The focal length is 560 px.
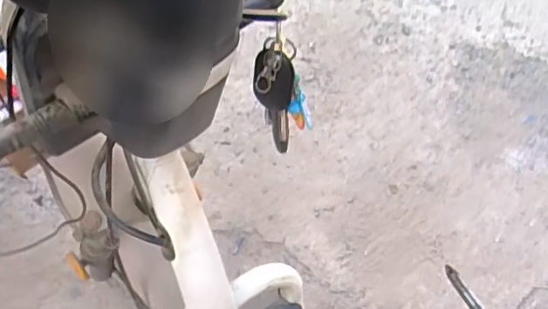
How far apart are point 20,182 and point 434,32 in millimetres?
1128

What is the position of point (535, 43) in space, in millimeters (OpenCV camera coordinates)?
(723, -308, 1538)

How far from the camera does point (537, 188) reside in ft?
4.056

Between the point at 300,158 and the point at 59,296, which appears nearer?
the point at 59,296

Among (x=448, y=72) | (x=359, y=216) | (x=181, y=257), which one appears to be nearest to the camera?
(x=181, y=257)

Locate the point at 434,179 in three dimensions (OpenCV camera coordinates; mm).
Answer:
(356, 55, 1235)

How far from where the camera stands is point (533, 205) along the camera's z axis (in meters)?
1.210

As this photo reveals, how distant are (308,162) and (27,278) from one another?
0.622 m

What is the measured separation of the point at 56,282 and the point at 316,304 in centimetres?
49.0

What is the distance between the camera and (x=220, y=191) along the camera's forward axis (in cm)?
120.5

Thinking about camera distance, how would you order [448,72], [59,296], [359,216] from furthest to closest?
1. [448,72]
2. [359,216]
3. [59,296]

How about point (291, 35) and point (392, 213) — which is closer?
point (392, 213)

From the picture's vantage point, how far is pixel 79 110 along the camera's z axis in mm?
383

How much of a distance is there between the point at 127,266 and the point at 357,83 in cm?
86.1

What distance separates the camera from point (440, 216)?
1.177 metres

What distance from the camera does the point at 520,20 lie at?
1.596 metres

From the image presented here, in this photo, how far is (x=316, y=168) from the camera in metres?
1.251

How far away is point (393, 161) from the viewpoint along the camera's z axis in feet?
4.164

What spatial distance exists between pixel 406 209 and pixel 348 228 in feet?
0.438

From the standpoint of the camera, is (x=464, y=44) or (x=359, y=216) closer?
(x=359, y=216)

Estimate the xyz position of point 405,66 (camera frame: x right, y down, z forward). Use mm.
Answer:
(343, -229, 1451)

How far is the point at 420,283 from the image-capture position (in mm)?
1083

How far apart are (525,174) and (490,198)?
118 millimetres
